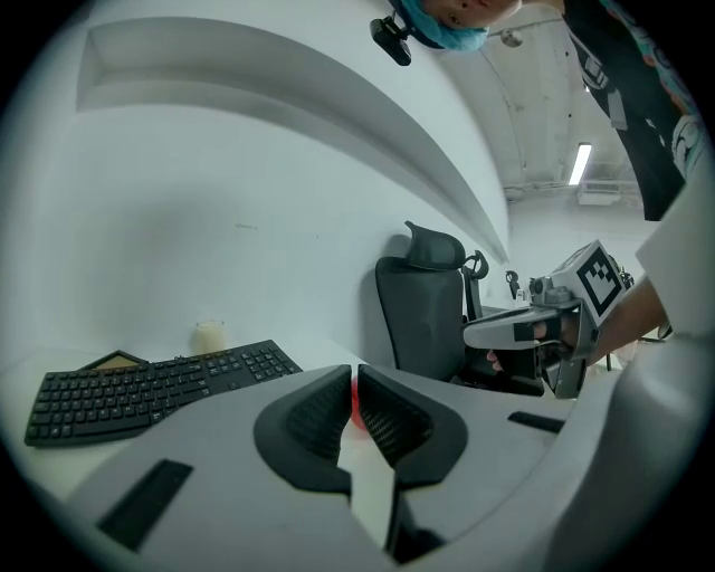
**Depth of point 346,223 from the viewer in cm? Roughly is fine.**
49

**Depth of point 222,342 from the viewer in cm? Roughly is fine.**
29

**Depth of point 292,317 from the viewer in cm? Roughly is fine.**
41

